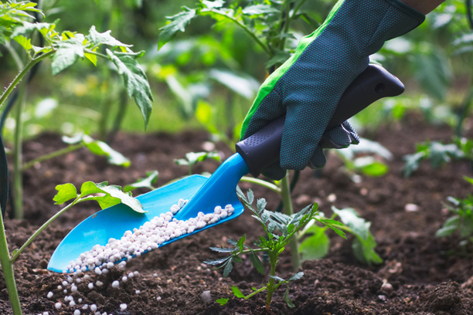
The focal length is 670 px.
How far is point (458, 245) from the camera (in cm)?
71.0
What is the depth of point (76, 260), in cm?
53.6
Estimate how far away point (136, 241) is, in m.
0.538
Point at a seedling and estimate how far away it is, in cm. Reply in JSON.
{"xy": [270, 245], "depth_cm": 50.6}
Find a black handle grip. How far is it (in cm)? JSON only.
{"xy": [345, 109], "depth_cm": 54.2}
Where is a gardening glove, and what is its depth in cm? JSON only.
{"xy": [327, 75], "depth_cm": 52.1}
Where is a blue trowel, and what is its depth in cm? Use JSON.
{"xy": [217, 182], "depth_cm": 55.7}
